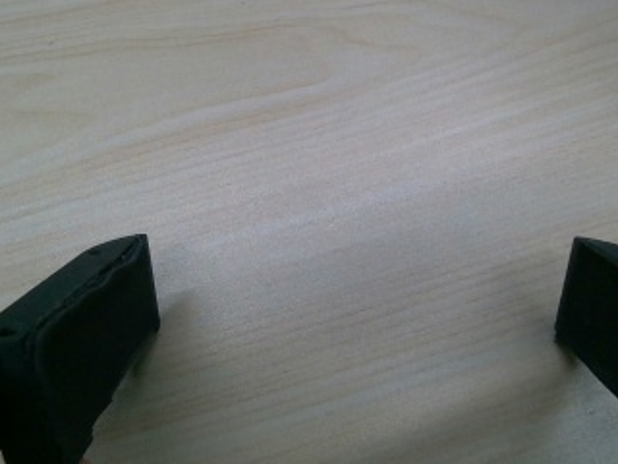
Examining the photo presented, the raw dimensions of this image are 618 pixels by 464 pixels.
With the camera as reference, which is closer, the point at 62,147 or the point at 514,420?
the point at 514,420

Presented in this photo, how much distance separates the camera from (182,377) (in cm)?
9.4

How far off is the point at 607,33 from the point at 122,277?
0.541 ft

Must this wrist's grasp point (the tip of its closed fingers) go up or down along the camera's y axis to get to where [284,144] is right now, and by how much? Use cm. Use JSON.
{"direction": "up", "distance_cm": 3.3}

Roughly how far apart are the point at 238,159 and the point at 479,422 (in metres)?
0.089

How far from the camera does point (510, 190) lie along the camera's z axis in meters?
0.112

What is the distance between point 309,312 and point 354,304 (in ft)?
0.035

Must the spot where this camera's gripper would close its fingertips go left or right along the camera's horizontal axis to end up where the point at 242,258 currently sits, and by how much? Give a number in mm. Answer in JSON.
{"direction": "left", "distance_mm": 29}

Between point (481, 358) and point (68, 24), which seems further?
point (68, 24)

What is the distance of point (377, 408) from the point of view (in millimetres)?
90

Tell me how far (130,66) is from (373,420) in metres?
0.127

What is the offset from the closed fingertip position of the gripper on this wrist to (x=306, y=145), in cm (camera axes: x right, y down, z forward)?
(-1.3, -3.2, 0.7)

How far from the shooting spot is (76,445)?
2.51 inches

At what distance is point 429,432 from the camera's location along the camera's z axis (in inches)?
3.44

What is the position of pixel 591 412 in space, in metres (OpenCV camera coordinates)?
(0.061, 0.039, 0.088)

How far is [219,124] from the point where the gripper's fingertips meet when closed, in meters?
0.056

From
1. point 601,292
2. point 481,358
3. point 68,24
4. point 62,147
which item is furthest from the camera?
point 68,24

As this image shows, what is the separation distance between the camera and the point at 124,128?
0.125m

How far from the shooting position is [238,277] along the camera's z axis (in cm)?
10.4

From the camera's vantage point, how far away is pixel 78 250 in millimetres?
108

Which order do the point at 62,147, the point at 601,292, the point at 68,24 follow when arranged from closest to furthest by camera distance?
the point at 601,292
the point at 62,147
the point at 68,24

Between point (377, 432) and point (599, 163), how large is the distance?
0.095 metres

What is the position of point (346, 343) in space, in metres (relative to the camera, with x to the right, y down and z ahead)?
(0.009, 0.025, 0.096)

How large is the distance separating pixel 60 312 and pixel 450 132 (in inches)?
4.17

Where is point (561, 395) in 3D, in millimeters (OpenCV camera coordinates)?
(55, 36, 89)

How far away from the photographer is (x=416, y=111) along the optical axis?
125 millimetres
